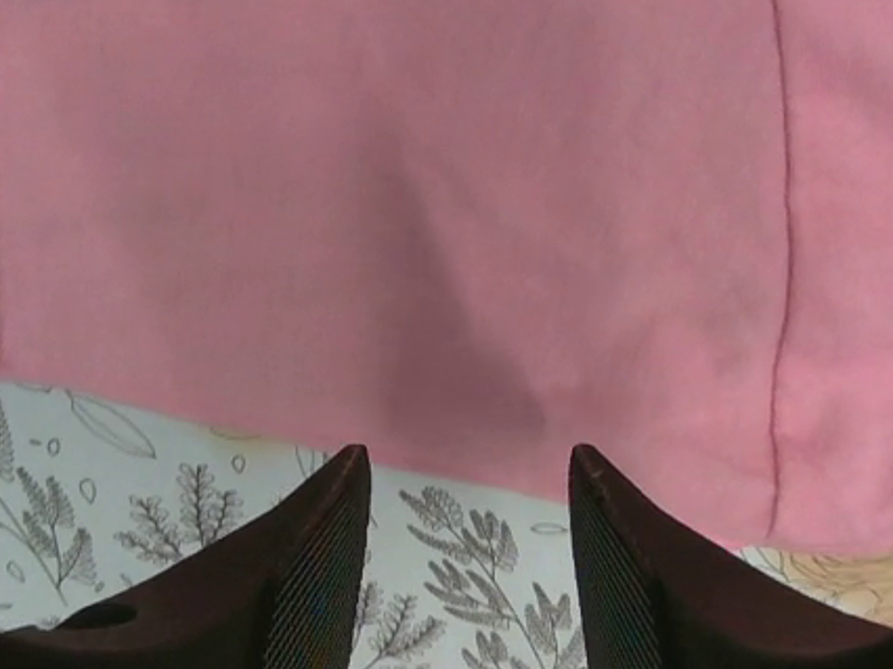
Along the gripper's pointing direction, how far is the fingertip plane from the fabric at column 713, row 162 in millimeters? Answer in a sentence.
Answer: Moving straight along its axis, the tool tip reaches the level of the fabric at column 713, row 162 after 33 mm.
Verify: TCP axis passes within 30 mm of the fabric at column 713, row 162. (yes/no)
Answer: no
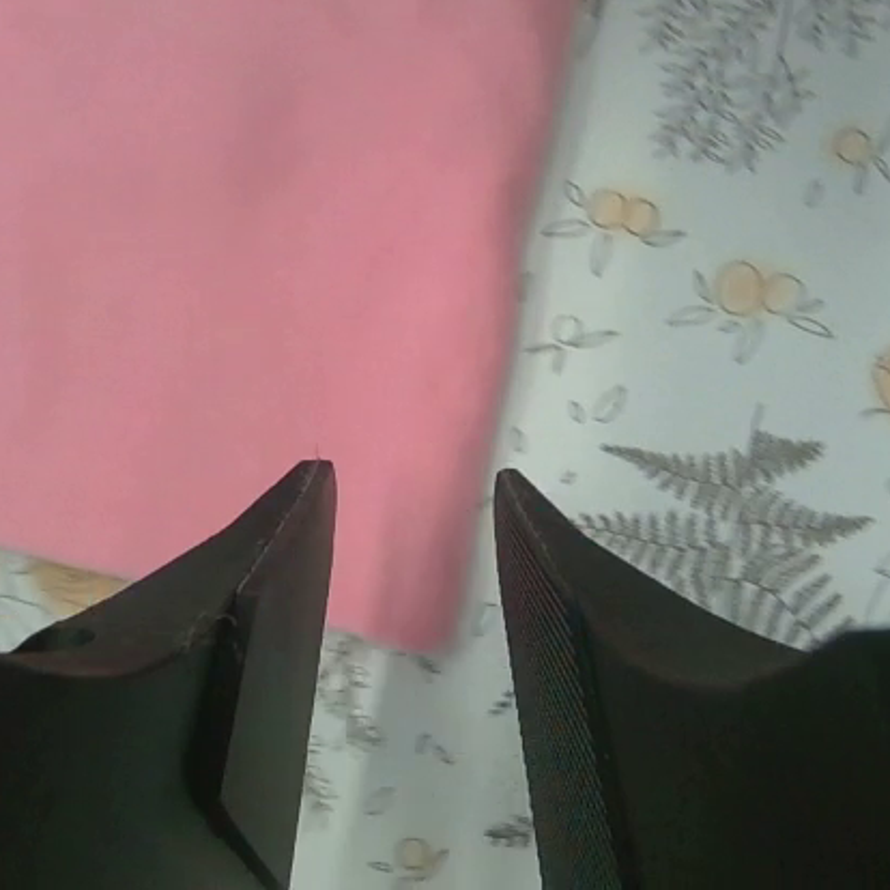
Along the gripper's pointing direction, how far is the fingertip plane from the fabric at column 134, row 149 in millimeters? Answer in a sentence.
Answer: Moving straight along its axis, the tool tip reaches the level of the fabric at column 134, row 149 after 105 mm.
